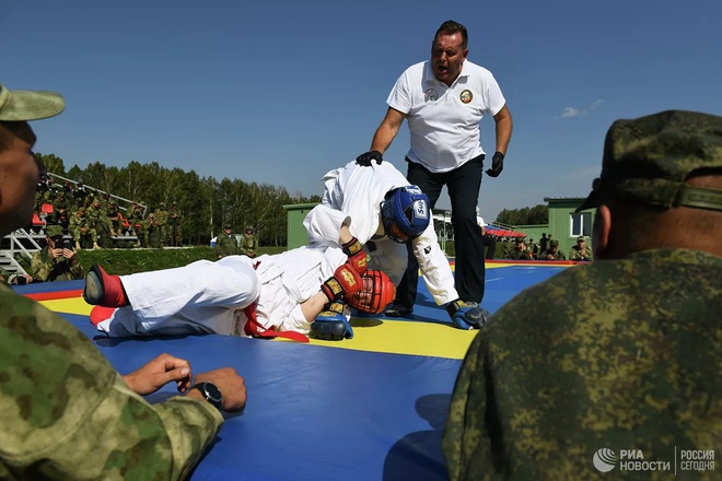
Query: Can the hand, opened 0.75 feet, get around the black trousers at (462, 226)? Yes or no?
Result: no
Query: Distance of the black trousers at (462, 226) relative to the blue protective helmet at (405, 213) (feet)?
Result: 2.0 feet
Query: Set the gripper width for the blue protective helmet: how wide is it (feet)?
Result: 0.8 feet
